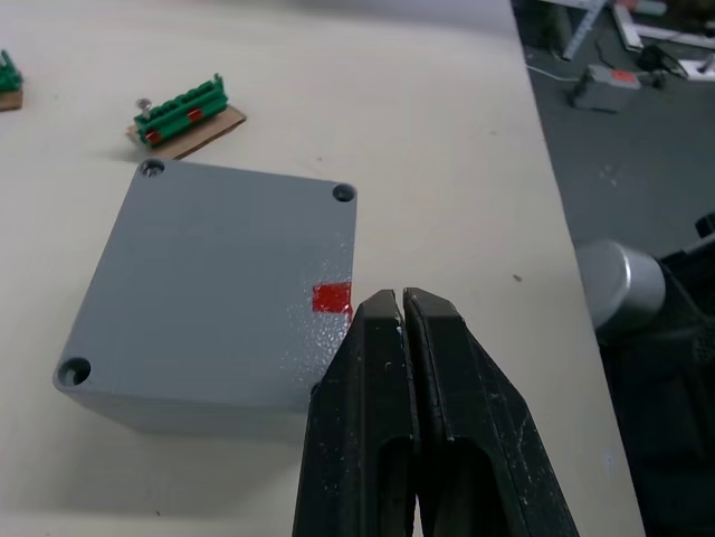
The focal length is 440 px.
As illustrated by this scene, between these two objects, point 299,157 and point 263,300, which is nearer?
point 263,300

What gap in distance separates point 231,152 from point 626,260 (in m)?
0.289

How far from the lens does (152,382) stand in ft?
0.337

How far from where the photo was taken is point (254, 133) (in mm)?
224

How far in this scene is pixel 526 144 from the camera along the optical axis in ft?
0.836

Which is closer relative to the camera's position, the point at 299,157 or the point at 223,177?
the point at 223,177

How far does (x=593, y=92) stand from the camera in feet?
4.377

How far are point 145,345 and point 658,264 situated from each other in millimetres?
371

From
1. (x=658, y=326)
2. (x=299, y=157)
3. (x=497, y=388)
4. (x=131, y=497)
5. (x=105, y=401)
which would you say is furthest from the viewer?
(x=658, y=326)

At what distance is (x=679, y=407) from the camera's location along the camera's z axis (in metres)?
0.264

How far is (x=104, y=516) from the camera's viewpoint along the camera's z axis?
0.436 ft

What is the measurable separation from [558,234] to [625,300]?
13.7 cm

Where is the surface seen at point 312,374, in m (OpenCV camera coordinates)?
(-0.011, 0.027, 0.109)

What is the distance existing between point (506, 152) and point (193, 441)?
0.212 metres

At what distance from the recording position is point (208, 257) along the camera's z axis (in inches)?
4.79

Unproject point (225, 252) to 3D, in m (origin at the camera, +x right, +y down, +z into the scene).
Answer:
(-0.037, -0.004, 0.123)

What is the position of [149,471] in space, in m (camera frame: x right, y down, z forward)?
(-0.068, 0.066, 0.141)

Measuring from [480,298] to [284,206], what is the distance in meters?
0.103

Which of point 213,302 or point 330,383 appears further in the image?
point 213,302

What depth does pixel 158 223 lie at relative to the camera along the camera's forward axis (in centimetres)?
12.5

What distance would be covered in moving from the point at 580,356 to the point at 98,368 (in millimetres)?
179

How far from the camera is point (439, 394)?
0.063m

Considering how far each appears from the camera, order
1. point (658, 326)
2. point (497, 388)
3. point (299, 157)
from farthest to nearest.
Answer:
point (658, 326) > point (299, 157) > point (497, 388)
